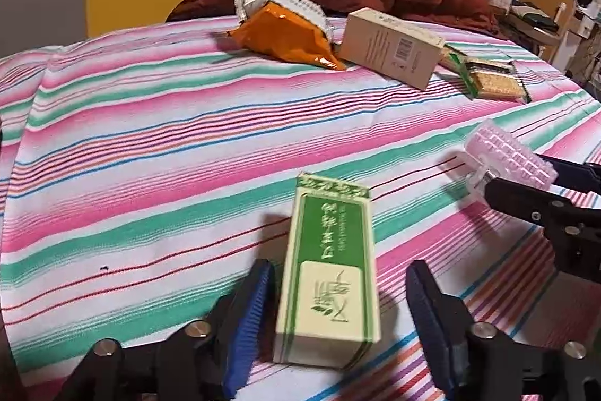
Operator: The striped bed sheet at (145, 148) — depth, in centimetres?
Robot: 16.9 centimetres.
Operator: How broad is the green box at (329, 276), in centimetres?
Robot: 3.1 centimetres.
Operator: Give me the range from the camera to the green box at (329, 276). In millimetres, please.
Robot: 101 millimetres.
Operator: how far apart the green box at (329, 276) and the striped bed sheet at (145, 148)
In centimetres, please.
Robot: 14.0 centimetres.
